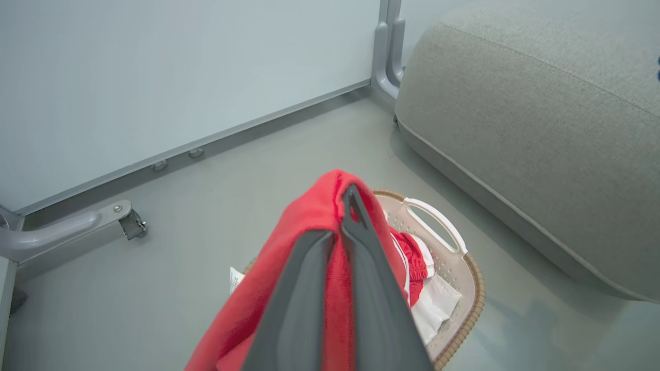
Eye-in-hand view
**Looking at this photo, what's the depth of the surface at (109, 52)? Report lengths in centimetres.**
41.0 cm

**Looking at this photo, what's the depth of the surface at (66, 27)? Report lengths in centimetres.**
35.9 cm

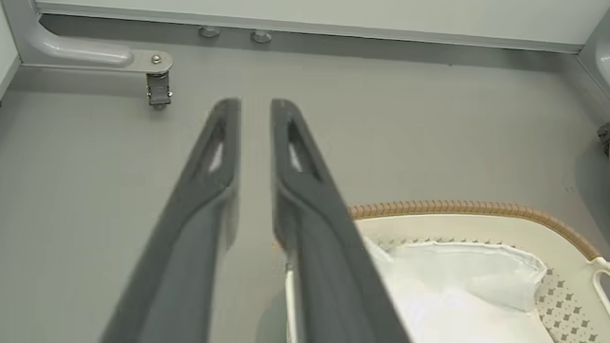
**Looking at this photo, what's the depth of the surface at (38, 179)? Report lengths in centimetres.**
56.5 cm

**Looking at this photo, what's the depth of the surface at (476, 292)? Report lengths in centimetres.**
53.7 cm

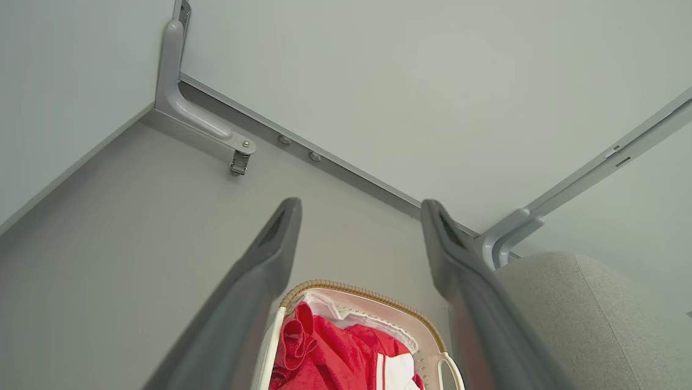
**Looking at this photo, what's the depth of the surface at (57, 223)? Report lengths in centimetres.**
44.9 cm

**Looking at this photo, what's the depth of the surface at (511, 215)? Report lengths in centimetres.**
83.7 cm

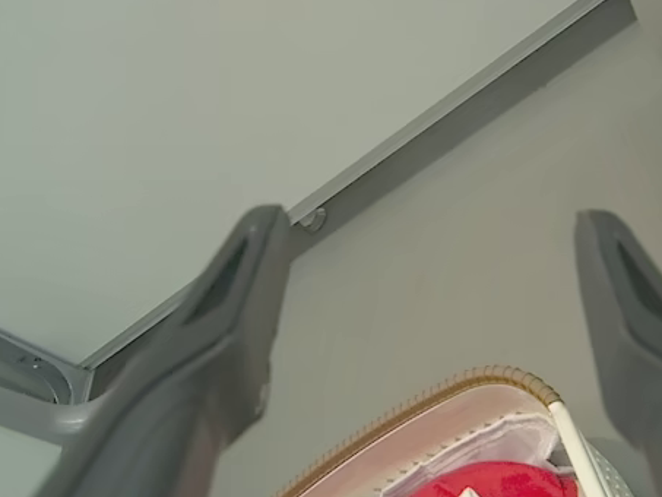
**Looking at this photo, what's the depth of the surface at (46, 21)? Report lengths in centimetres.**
68.0 cm

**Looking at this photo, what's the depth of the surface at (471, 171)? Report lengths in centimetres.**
79.4 cm

